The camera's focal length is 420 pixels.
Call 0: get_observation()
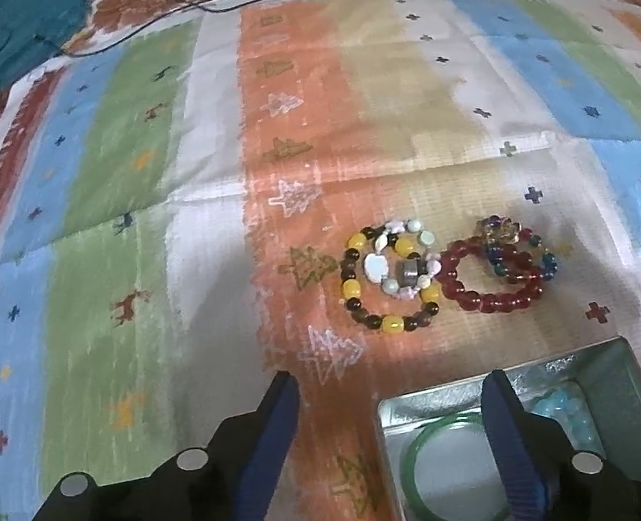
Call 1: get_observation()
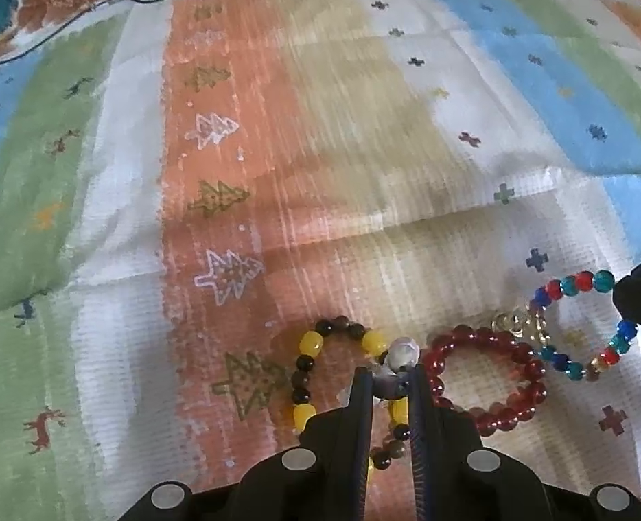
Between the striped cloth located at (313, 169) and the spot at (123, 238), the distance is fourteen centimetres.
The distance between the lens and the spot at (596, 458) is eighteen centimetres.
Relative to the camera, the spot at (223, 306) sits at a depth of twenty-four centimetres.
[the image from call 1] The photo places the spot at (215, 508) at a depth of seven centimetres.
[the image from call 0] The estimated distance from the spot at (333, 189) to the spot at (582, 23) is fifty-six centimetres.
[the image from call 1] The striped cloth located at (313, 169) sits twenty-nine centimetres from the camera.
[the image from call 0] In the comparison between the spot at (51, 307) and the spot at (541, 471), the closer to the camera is the spot at (541, 471).
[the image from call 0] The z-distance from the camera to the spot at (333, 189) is thirty-four centimetres.
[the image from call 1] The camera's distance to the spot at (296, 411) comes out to twenty-one centimetres.
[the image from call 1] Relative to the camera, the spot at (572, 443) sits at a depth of nineteen centimetres.
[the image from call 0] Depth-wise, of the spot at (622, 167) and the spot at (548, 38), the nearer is the spot at (622, 167).
